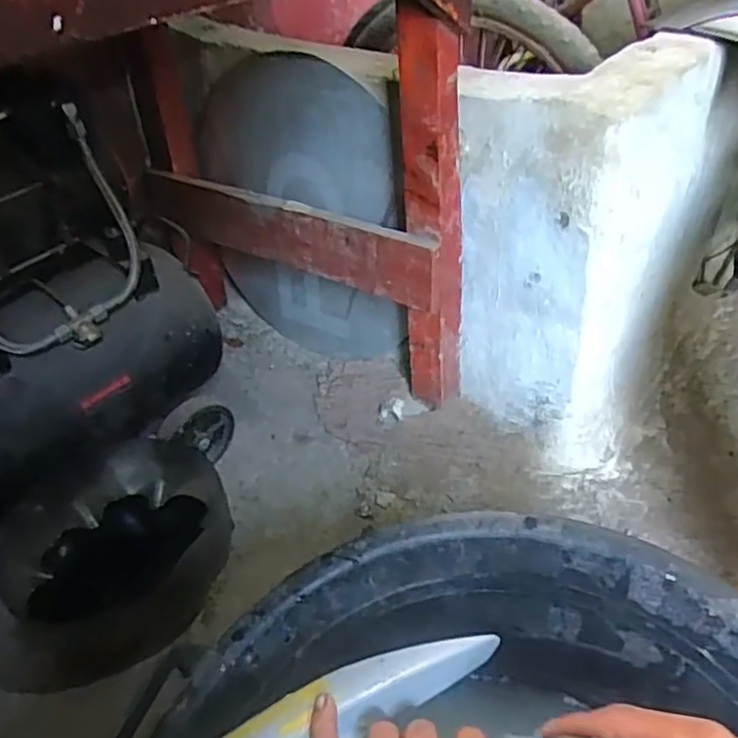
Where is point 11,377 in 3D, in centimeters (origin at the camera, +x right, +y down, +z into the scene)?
(-38.5, 0.9, 72.6)

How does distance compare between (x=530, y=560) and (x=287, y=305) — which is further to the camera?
(x=287, y=305)

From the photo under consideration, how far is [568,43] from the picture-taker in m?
0.885

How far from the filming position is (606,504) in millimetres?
863

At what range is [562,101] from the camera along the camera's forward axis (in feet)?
2.195

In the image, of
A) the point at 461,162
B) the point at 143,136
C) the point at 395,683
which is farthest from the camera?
the point at 143,136

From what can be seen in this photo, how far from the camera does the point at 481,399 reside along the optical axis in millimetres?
938

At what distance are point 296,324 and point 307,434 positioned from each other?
20.1 centimetres

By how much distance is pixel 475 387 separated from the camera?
3.083 feet

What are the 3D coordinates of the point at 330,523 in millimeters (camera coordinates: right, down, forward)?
(-50, 199, 869)

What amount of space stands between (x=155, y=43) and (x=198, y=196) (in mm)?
225

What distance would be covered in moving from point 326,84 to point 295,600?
2.114ft

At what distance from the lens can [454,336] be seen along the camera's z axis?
890 mm

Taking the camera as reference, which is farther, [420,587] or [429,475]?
[429,475]

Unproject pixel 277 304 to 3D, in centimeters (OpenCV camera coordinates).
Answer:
(-15.1, -10.6, 111.3)

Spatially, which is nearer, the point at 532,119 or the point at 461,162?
the point at 532,119

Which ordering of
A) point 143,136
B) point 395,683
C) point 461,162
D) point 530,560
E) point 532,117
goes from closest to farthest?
point 395,683 → point 530,560 → point 532,117 → point 461,162 → point 143,136

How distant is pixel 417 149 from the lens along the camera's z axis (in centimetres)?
73.9

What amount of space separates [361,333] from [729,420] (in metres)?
0.539

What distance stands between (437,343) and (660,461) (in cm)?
34.4

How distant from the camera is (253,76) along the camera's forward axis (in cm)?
93.9

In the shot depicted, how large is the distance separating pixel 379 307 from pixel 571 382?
11.30 inches

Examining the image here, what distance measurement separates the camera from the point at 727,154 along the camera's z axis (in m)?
0.982
